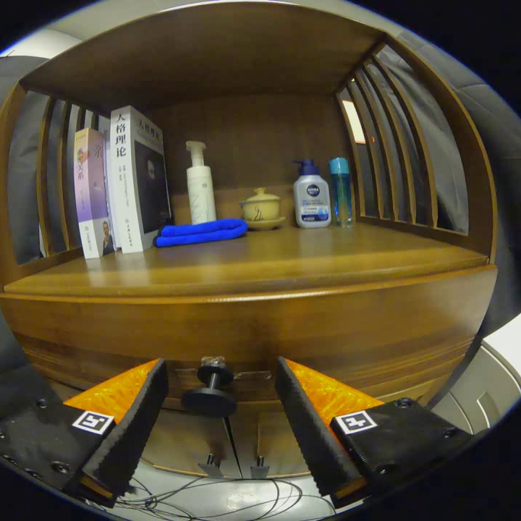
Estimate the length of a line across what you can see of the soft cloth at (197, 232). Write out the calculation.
Real size ≈ 13.5 cm
Endpoints: (155, 237), (247, 227)
Size in pixels = √((247 − 155)² + (237 − 227)²) = 93 px
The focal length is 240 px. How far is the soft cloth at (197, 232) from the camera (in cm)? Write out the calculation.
Distance from the camera = focal length × real size / size in pixels = 240 × 13.5 / 93 = 34.8 cm
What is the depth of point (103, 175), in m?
0.312
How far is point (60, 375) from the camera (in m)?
0.187
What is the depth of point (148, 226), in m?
0.340
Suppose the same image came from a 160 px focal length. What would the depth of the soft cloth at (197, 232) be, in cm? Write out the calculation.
Distance from the camera = focal length × real size / size in pixels = 160 × 13.5 / 93 = 23.2 cm
